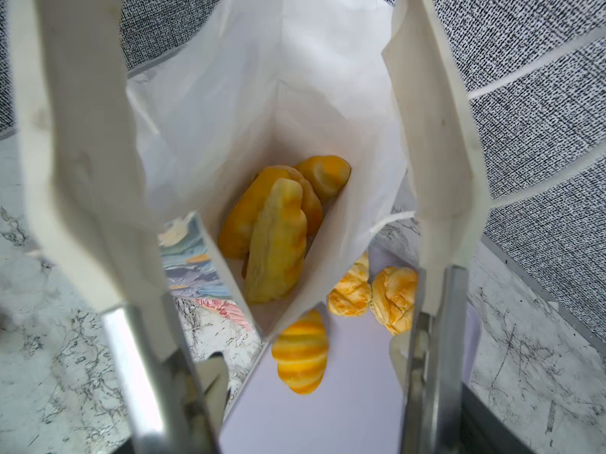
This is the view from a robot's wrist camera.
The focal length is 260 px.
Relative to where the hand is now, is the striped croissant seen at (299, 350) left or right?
left

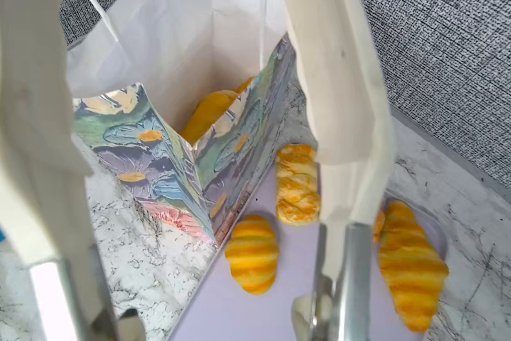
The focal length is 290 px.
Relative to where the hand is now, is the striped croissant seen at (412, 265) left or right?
right

